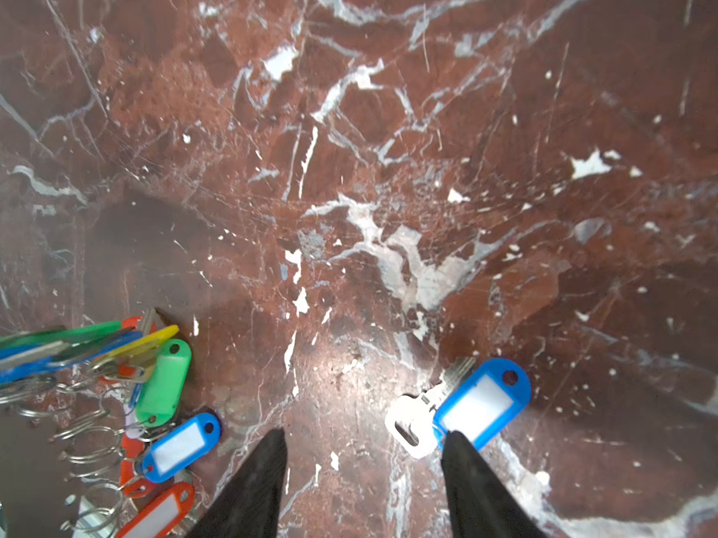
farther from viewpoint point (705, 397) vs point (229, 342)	point (229, 342)
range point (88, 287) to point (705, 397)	36.6 centimeters
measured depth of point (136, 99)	21.3 centimeters
